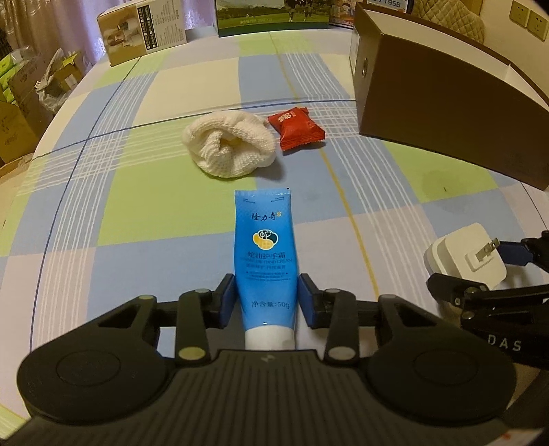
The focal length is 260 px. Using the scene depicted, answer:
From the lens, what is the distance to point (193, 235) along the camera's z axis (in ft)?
0.64

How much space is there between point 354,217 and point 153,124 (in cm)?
25.3

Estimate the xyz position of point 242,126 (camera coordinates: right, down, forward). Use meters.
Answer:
(-0.020, -0.073, 0.193)

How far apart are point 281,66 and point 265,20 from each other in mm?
223

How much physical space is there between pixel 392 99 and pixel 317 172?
11.0 cm

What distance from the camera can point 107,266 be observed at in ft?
0.58

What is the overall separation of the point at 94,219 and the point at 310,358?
23.0 cm

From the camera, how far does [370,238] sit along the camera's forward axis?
0.19 m

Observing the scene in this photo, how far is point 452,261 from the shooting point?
145mm

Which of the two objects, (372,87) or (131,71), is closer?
(372,87)

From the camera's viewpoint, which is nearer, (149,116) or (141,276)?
(141,276)

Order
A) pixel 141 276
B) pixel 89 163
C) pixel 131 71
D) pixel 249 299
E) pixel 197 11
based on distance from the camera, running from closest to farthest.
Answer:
pixel 249 299 → pixel 141 276 → pixel 89 163 → pixel 131 71 → pixel 197 11

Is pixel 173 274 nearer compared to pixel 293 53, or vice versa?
pixel 173 274

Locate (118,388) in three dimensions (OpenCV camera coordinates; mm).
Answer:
(-34, 39, 41)

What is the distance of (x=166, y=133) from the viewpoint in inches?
10.54

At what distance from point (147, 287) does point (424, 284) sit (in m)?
0.21

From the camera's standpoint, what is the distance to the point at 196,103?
0.30m

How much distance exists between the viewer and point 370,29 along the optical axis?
0.20 metres

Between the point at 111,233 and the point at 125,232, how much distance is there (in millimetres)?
15

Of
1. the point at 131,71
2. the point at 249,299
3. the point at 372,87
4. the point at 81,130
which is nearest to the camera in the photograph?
the point at 249,299

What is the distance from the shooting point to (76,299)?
0.16 meters

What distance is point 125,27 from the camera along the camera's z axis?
35.4 centimetres

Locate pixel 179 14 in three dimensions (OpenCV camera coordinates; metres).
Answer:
(-0.184, -0.426, 0.383)
